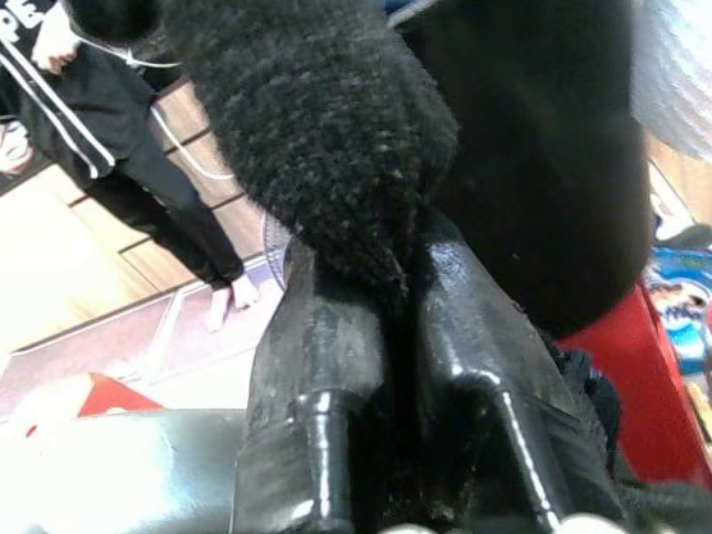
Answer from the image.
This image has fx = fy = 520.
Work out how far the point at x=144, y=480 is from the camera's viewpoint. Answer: About 244 millimetres.
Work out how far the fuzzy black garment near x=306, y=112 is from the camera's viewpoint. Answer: About 58 millimetres.
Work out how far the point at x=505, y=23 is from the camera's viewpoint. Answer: About 221 millimetres.
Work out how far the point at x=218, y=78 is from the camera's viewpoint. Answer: About 60 millimetres.
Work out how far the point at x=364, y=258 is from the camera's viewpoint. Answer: About 61 millimetres.
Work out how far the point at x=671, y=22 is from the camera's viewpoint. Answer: About 206 millimetres.
